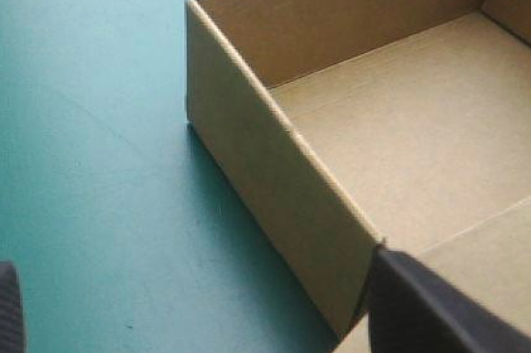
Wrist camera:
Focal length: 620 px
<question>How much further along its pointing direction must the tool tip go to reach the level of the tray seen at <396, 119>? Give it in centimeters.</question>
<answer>30.5</answer>
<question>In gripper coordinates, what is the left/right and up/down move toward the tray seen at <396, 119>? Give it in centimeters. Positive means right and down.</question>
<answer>[14.4, 6.9]</answer>
